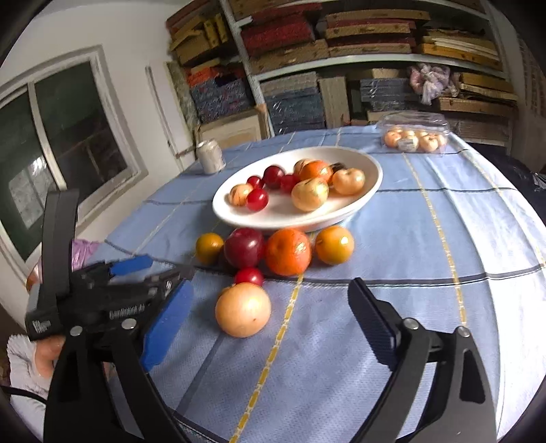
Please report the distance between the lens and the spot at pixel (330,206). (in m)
The distance between the lens and the spot at pixel (330,206) is 0.266 m.
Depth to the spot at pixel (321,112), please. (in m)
In camera coordinates, the spot at pixel (321,112) has a depth of 1.230 m.
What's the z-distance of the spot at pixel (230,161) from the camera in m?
In this image, the depth of the spot at pixel (230,161) is roughly 0.611 m.
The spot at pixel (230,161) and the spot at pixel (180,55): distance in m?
Taking depth into account, the spot at pixel (230,161) and the spot at pixel (180,55) are 1.526 m apart.
